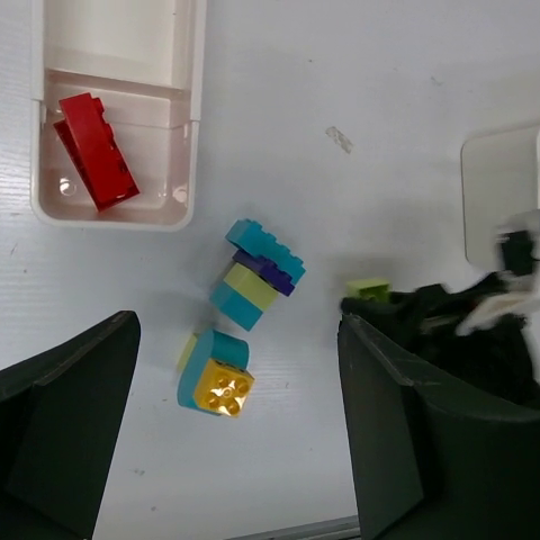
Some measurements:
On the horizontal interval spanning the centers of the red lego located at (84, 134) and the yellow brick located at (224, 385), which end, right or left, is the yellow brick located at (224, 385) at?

right

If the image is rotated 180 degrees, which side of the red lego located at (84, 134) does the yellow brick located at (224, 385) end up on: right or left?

left

